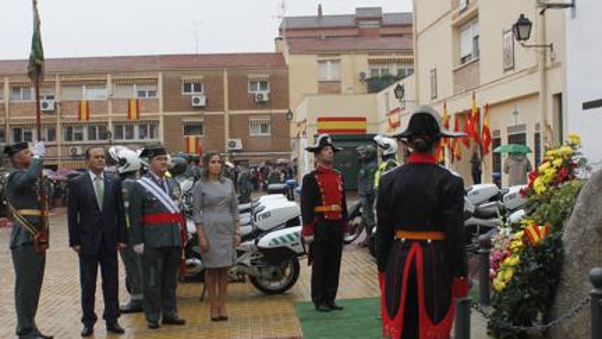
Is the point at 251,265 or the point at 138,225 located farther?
the point at 251,265

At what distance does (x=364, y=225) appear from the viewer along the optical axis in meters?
16.8

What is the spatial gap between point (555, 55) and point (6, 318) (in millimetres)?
11446

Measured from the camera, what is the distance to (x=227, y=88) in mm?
59934

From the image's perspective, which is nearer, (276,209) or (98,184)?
(98,184)

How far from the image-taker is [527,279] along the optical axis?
23.3ft

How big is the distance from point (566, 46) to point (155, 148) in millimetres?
5213

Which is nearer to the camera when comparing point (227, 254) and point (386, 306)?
point (386, 306)

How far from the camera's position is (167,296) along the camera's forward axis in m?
9.56

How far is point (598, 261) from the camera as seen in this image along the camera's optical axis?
22.7ft

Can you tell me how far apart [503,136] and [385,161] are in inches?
317

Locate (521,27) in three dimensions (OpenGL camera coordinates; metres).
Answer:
(4.06, 2.61, -16.19)

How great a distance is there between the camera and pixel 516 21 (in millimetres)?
17981

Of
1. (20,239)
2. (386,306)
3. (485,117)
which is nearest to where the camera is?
(386,306)

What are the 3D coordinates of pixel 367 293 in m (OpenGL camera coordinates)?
(0.86, -1.61, -11.24)

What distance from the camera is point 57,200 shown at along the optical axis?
40802 mm

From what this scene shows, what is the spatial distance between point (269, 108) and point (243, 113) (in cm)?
187

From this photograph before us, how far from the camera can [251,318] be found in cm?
970

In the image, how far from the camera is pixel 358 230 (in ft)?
57.9

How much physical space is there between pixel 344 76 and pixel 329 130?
56.8ft

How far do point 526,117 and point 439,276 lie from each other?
14552 mm

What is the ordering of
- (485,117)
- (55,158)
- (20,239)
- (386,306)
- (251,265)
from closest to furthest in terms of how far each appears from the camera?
1. (386,306)
2. (20,239)
3. (251,265)
4. (485,117)
5. (55,158)

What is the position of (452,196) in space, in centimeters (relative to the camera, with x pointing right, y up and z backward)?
(92, -16, -533)
